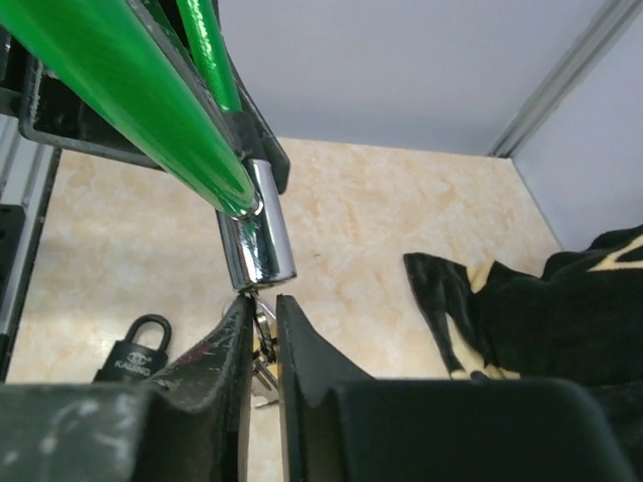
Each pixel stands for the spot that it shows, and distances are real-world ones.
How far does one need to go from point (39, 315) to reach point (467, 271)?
1.647ft

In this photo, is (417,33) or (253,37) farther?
(417,33)

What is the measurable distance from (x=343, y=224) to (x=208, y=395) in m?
0.52

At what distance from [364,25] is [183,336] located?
1.503 feet

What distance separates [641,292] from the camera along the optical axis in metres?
0.39

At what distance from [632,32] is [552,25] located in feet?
0.32

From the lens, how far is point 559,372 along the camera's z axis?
40.8 centimetres

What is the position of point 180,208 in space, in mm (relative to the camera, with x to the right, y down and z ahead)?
(-174, -40, 521)

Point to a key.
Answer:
(261, 336)

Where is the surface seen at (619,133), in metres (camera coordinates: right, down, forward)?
(0.408, -0.149, 0.635)

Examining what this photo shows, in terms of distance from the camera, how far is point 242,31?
21.94 inches

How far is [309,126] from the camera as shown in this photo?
2.317 ft

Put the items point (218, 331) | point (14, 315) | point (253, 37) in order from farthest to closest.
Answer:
1. point (253, 37)
2. point (14, 315)
3. point (218, 331)

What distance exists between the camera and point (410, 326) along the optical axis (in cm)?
51.9

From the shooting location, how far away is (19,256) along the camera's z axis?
1.387 feet

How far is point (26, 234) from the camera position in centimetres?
43.9

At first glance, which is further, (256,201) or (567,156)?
(567,156)

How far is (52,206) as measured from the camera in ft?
1.54
